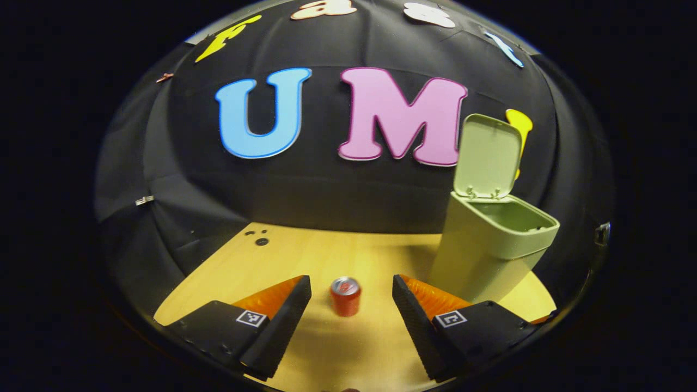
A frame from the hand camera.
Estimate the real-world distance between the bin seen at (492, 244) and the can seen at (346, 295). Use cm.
My estimate is 25.0 cm.

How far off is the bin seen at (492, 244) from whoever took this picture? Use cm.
Roughly 15.5 cm from the viewpoint.

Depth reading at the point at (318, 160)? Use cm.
Its depth is about 48.1 cm.

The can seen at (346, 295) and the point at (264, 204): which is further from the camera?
The point at (264, 204).

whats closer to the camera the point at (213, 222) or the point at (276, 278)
Looks like the point at (276, 278).

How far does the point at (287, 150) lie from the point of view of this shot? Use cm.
Depth: 46.8 cm.

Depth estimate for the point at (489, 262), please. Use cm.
It's 16.0 cm away.

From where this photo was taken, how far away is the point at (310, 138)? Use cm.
I'd estimate 44.8 cm.

